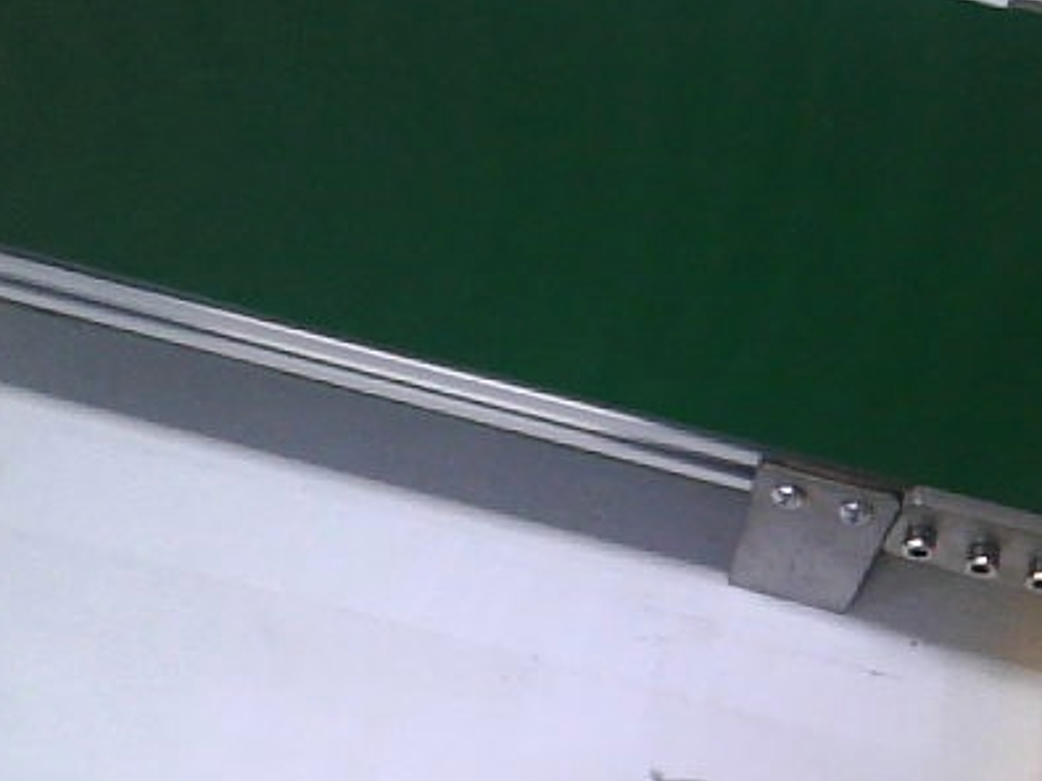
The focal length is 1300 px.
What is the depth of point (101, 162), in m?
0.32
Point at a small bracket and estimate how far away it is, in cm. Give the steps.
Location: (816, 529)
Opposite edges: (746, 520), (876, 555)
Size in the image = √((876 − 746)² + (555 − 520)²) = 135 px
Actual size ≈ 3.3 cm
Depth = focal length × actual size / size in the image = 1300 × 3.3 / 135 = 31.8 cm
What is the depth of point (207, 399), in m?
0.37
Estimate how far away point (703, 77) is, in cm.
33.7
